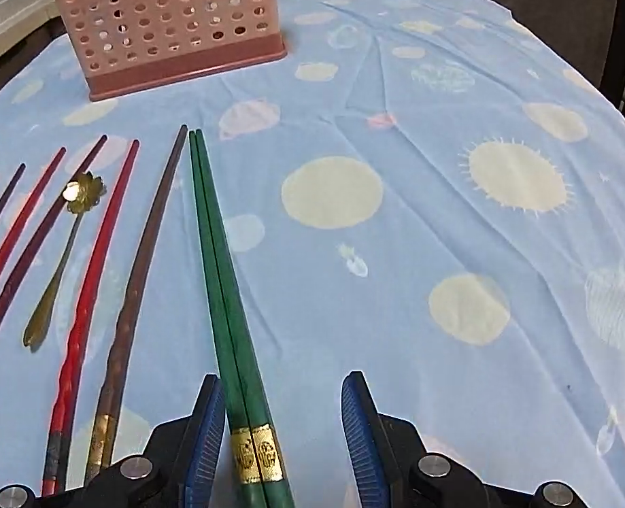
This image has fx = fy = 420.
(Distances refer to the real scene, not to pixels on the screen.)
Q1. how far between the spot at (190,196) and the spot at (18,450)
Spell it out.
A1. sixteen centimetres

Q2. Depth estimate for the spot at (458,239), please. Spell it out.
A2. nineteen centimetres

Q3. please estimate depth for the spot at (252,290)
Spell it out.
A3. eighteen centimetres

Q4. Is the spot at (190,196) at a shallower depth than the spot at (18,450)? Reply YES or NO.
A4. NO

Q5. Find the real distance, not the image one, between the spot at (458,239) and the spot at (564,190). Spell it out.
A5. nine centimetres

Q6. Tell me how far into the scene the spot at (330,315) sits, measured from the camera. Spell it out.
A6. seventeen centimetres

